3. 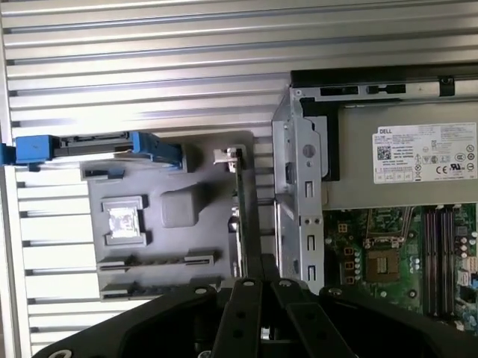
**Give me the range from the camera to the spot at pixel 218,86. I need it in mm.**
372 millimeters or so.

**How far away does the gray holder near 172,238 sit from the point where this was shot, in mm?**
Approximately 375 millimeters.

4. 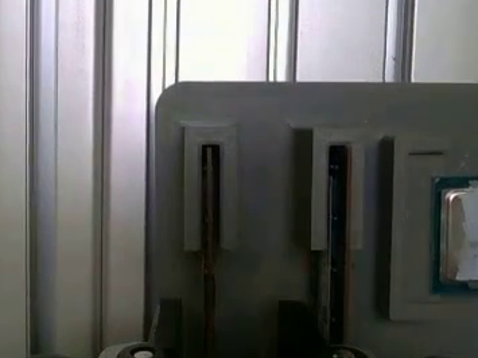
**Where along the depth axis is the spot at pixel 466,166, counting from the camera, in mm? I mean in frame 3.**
It's about 219 millimeters away.

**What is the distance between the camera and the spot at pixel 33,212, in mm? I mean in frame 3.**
Maybe 390 millimeters.

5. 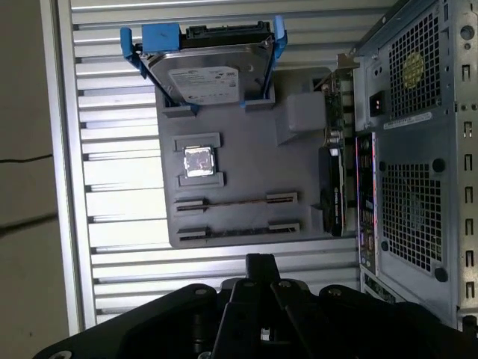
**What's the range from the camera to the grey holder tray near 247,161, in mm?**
The camera is 358 millimeters from the grey holder tray near 247,161.

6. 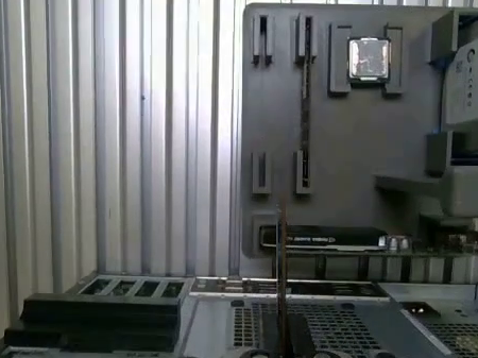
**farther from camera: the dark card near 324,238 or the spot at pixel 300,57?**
The farther one is the spot at pixel 300,57.

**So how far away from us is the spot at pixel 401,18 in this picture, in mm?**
Roughly 354 millimeters from the viewpoint.

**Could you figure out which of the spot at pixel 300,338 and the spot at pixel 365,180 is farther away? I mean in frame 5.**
The spot at pixel 365,180 is deeper.

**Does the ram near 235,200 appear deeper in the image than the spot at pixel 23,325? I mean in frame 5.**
no

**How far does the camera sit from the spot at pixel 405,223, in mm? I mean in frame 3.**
The camera is 363 millimeters from the spot at pixel 405,223.

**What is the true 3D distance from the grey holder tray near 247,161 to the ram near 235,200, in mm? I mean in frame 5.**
They're about 50 millimeters apart.

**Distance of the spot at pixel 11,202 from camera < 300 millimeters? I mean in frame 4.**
yes

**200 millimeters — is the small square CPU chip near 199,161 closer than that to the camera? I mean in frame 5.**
no

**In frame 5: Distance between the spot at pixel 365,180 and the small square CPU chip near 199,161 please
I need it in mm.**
I'd say 191 millimeters.

